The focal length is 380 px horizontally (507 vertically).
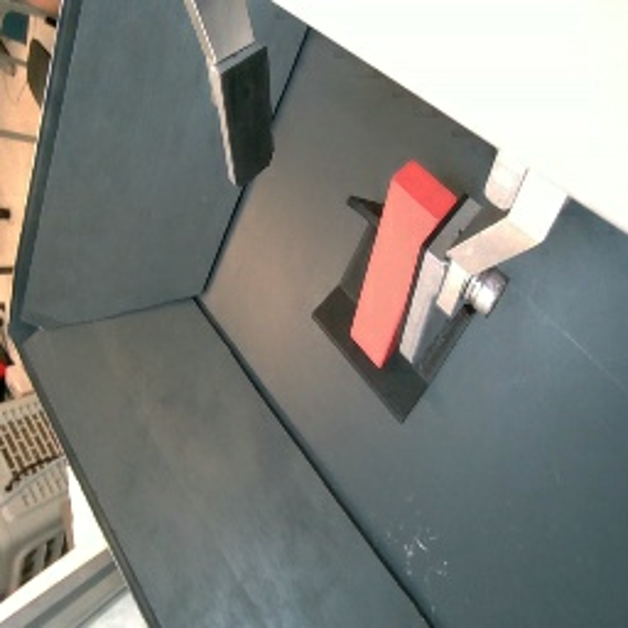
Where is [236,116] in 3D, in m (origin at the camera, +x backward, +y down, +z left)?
(-0.141, -0.055, 0.026)

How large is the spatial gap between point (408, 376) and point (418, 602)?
0.609 feet

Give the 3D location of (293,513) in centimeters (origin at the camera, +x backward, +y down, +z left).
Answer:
(-42.6, 16.7, 1.5)

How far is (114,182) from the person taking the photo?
0.446m

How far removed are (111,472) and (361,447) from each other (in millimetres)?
292

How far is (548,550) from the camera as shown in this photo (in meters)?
0.333

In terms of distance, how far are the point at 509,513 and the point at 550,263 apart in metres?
0.173

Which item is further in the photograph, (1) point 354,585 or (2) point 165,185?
(2) point 165,185

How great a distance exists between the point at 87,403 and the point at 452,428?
1.410 feet

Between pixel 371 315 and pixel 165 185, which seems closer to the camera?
pixel 371 315

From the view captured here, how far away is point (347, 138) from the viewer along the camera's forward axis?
0.396m

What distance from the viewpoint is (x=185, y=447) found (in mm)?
454

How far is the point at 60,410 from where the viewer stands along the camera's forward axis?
1.555 ft

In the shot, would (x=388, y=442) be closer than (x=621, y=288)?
No

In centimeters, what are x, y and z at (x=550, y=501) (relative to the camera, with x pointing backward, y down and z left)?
(-32.9, 12.2, -21.1)

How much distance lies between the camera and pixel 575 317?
30.9 centimetres

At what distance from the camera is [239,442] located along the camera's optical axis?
0.454m

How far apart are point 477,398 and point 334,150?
23.3cm

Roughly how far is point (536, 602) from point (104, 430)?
0.478 meters

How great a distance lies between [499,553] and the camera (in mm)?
354

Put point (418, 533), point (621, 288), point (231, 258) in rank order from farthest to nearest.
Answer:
point (231, 258), point (418, 533), point (621, 288)

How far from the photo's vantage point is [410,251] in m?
0.276

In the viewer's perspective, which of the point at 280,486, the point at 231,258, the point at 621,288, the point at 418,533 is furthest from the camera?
the point at 231,258
